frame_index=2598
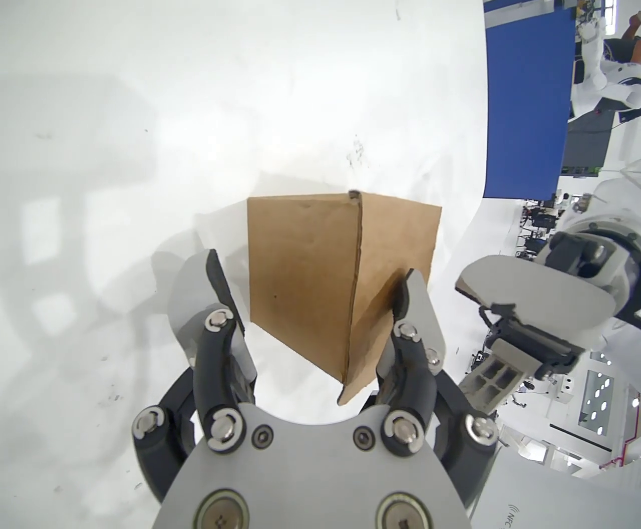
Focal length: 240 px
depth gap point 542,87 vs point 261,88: 52 centimetres
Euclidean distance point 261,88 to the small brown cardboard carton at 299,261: 10 centimetres
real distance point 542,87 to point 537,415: 753 centimetres
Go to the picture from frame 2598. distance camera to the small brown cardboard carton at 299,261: 11 centimetres
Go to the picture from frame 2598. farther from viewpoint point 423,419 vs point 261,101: point 261,101
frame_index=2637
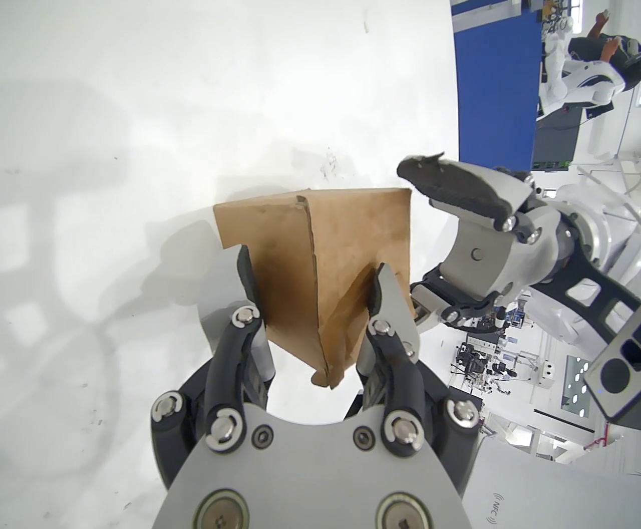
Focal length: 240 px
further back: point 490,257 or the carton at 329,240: point 490,257
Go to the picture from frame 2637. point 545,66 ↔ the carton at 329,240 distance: 252 centimetres
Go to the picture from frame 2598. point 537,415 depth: 515 centimetres
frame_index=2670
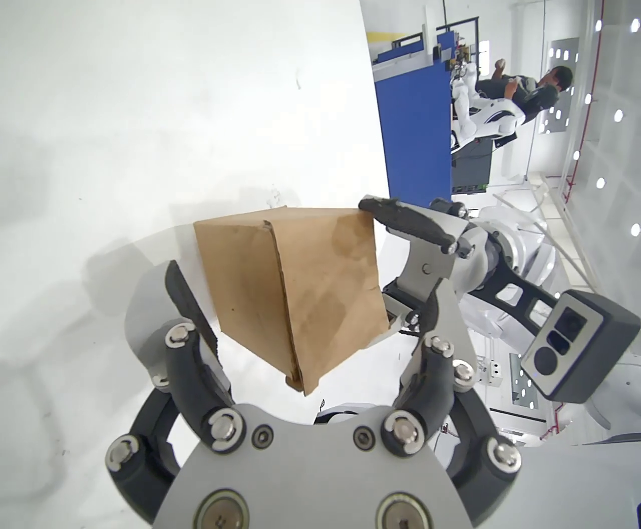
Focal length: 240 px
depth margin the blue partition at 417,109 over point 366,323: 71 centimetres
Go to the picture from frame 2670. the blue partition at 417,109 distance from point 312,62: 78 centimetres
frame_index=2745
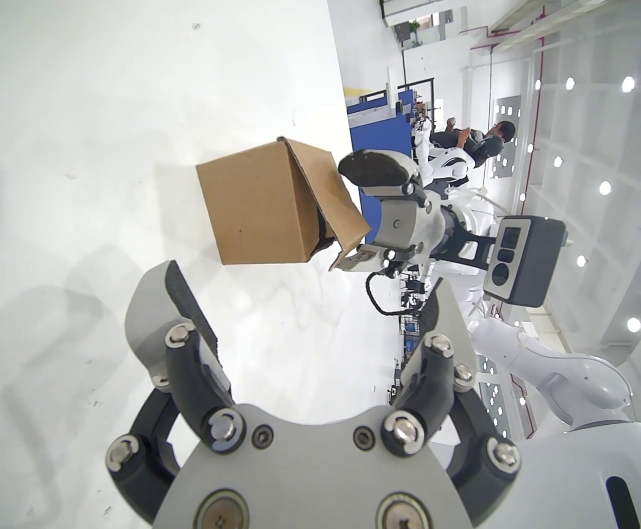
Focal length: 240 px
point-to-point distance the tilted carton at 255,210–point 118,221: 8 centimetres
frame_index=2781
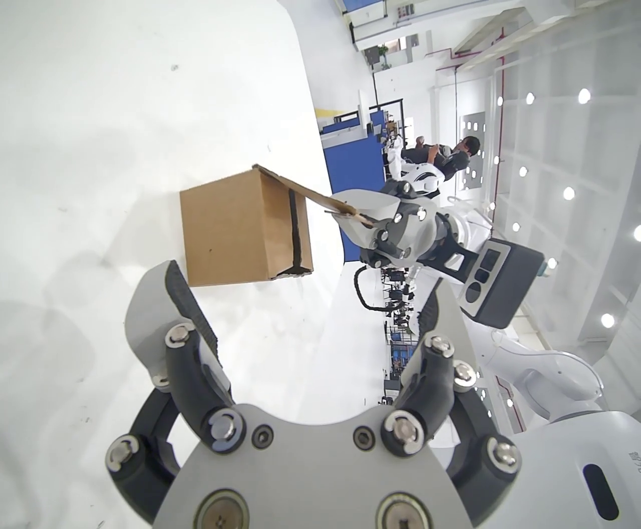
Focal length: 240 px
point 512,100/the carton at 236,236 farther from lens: point 512,100
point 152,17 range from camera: 17 centimetres
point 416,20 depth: 430 centimetres
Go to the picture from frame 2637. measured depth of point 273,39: 14 centimetres
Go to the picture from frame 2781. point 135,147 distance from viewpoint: 16 centimetres
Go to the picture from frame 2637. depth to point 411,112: 29 centimetres
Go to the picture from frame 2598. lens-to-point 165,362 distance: 13 centimetres
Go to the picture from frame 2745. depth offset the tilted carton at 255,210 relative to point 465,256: -9 centimetres
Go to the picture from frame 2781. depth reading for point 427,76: 581 centimetres
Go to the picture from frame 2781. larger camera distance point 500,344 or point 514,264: point 500,344
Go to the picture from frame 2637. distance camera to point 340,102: 20 centimetres
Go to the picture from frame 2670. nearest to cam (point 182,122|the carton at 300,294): the carton at 300,294
